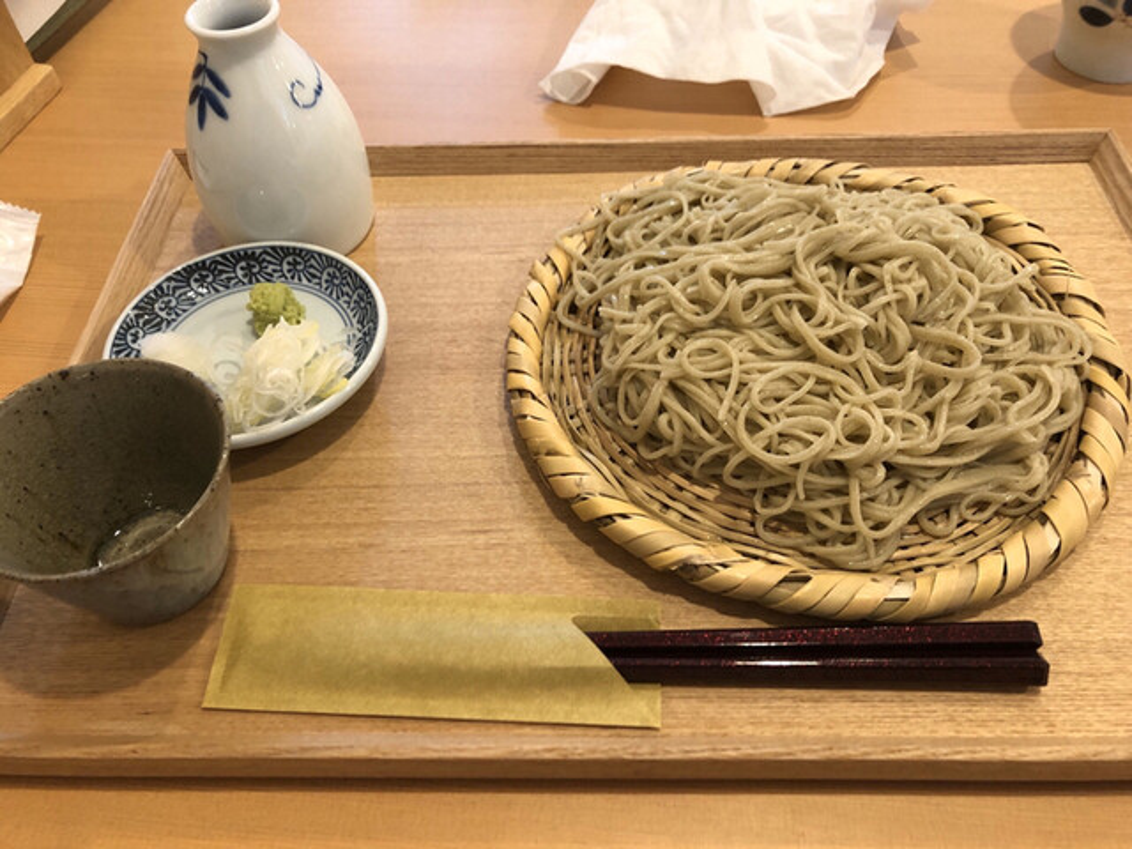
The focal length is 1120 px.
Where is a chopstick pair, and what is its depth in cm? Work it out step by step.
Location: (835, 657)
Opposite edges: (588, 635), (1047, 664)
Span in pixels = √((1047 - 588)² + (664 - 635)²) = 460 px
Physical span ≈ 13.2 cm
Distance from the camera = focal length × physical span / span in pixels = 1120 × 13.2 / 460 = 32.1 cm
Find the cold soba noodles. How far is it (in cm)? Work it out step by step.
Location: (826, 356)
Opposite edges: (561, 244), (1070, 435)
Span in pixels = √((1070 - 561)² + (435 - 244)²) = 544 px
Physical span ≈ 18.1 cm
Distance from the camera = focal length × physical span / span in pixels = 1120 × 18.1 / 544 = 37.3 cm
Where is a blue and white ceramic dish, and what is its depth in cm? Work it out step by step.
Location: (227, 313)
Opposite edges: (128, 306), (386, 321)
Span in pixels = √((386 - 128)² + (321 - 306)²) = 258 px
Physical span ≈ 9.6 cm
Distance from the camera = focal length × physical span / span in pixels = 1120 × 9.6 / 258 = 41.7 cm
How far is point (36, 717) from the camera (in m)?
0.322
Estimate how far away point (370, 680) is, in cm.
32.5
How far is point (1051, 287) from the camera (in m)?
0.398
